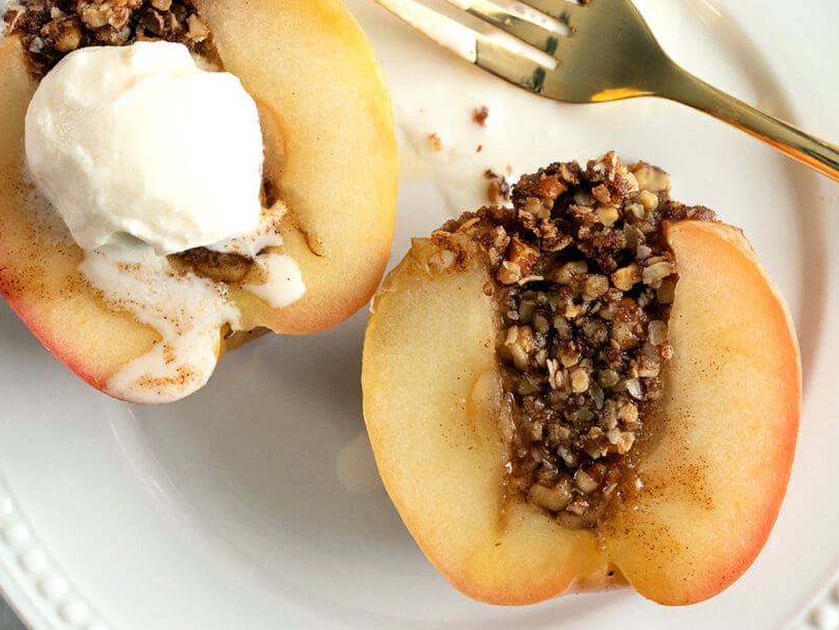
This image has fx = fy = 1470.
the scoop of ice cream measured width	4.0 cm.
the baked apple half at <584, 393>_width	7.7 cm.
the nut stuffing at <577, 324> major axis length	6.2 cm.
